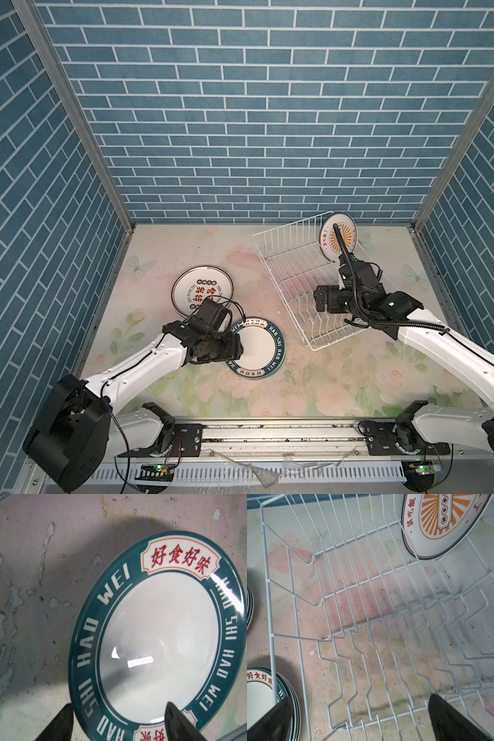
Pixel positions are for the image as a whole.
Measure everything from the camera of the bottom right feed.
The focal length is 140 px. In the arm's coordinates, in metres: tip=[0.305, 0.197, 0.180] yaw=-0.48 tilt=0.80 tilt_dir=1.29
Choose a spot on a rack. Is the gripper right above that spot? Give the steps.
Rack: at (371, 613)
Spot straight below the gripper: (375, 683)
Error right in the image ≈ -0.003 m
Error up in the image ≈ 0.126 m
Image right, in the arm's axes = (cos(yaw), sin(yaw)) = (cos(-0.48), sin(-0.48)) = (0.887, -0.462)
Image up, in the arm's axes = (-sin(yaw), cos(yaw)) = (0.462, 0.887)
Move = error right × image right + error up × image up = -0.003 × (0.887, -0.462) + 0.126 × (0.462, 0.887) = (0.056, 0.113) m
Target = tip + move = (0.305, 0.197) + (0.056, 0.113) = (0.361, 0.310) m
Length of the move = √(0.056² + 0.113²) = 0.126 m
Lined up (within 0.02 m)? 0.126 ≥ 0.02, so no
